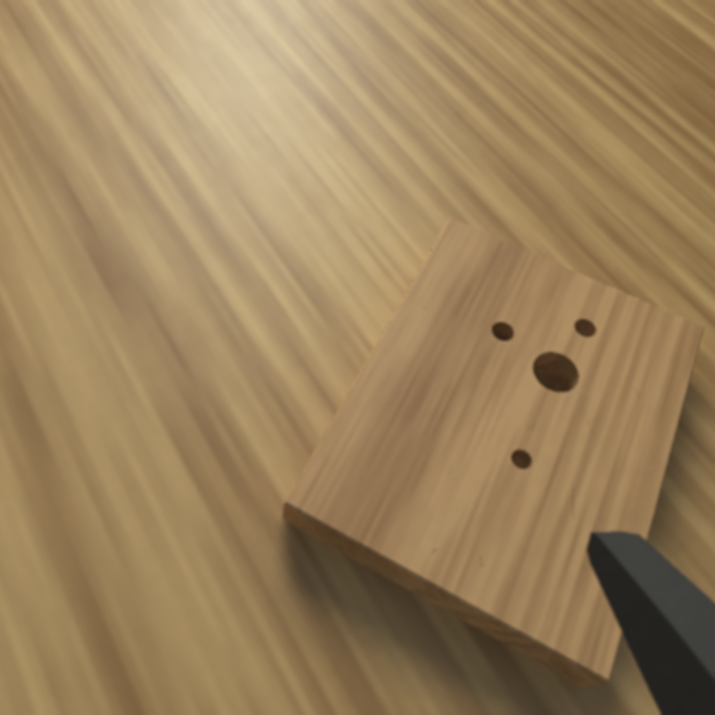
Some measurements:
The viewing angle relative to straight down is 31 deg.
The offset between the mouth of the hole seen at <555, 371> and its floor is 1 centimetre.
